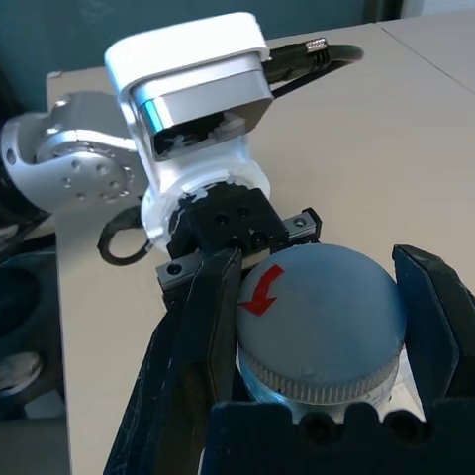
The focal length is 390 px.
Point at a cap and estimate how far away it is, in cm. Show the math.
Pixel: (318, 317)
Edges: (237, 340), (405, 325)
Size in the image = √((405 − 237)² + (340 − 325)²) = 169 px
Actual size ≈ 4.7 cm
Distance = focal length × actual size ÷ size in the image = 390 × 4.7 ÷ 169 = 10.8 cm
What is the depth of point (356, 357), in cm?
10.6
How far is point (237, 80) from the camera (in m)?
0.146
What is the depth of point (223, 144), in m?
0.176
